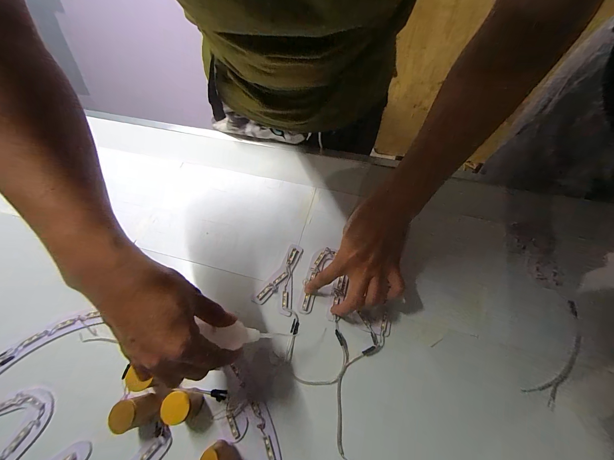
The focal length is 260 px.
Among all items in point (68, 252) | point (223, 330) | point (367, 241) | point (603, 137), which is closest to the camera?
point (68, 252)

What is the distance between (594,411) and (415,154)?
38.2 centimetres

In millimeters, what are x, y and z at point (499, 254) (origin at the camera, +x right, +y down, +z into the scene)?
(309, 39, 419)

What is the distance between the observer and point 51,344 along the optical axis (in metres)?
0.39

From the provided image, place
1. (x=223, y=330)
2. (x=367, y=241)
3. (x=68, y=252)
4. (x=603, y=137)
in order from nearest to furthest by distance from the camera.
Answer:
(x=68, y=252) < (x=223, y=330) < (x=367, y=241) < (x=603, y=137)

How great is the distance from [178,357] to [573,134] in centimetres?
59.2

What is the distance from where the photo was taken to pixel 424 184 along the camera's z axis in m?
0.33

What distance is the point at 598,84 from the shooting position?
1.155 ft

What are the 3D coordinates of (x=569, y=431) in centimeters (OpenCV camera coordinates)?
(31.0, 23.9, 30.8)

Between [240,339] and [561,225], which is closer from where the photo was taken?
[240,339]

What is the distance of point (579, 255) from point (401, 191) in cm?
31.0

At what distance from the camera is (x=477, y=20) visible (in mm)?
665

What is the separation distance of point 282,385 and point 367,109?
1.519 feet

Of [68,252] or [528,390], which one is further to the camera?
[528,390]

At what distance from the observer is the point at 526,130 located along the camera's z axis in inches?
17.05

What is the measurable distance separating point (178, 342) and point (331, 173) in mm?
379

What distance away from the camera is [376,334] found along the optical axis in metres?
0.37

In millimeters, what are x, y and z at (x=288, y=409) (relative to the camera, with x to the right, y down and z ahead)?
(-23, 232, 336)

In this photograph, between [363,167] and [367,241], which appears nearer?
[367,241]

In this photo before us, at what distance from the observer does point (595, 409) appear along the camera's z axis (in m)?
0.32

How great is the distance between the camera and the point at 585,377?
0.34 metres

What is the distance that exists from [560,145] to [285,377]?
538 millimetres

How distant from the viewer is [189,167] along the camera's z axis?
0.53 meters
